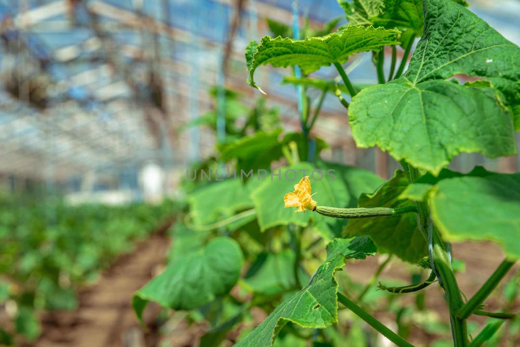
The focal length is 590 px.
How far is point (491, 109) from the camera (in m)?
0.42
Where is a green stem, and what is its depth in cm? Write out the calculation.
Location: (363, 211)
Edge pixels: (316, 211), (416, 210)
Size in the image = sqrt((416 - 316)^2 + (211 - 210)^2) = 100 px
Real size: about 7.9 cm
Depth = focal length * real size / size in the image = 590 * 7.9 / 100 = 46.6 cm
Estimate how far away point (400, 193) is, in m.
0.56
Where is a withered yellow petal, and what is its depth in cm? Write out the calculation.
Location: (300, 196)
Edge pixels: (295, 211), (308, 176)
Size in the image = sqrt((308 - 295)^2 + (211 - 176)^2) = 37 px
Real size: about 3.0 cm
Depth = focal length * real size / size in the image = 590 * 3.0 / 37 = 47.8 cm
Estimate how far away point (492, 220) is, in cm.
36.9
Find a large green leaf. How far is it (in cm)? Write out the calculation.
Location: (317, 49)
Edge pixels: (247, 60), (398, 32)
Size in the image = sqrt((398 - 247)^2 + (60 - 32)^2) = 154 px
Real size: about 14.1 cm
Depth = focal length * real size / size in the image = 590 * 14.1 / 154 = 54.0 cm
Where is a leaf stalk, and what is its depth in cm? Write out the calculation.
Location: (485, 289)
Edge pixels: (460, 318), (510, 261)
Size in the image = sqrt((510 - 460)^2 + (318 - 261)^2) = 76 px
Real size: about 5.4 cm
Depth = focal length * real size / size in the image = 590 * 5.4 / 76 = 41.9 cm
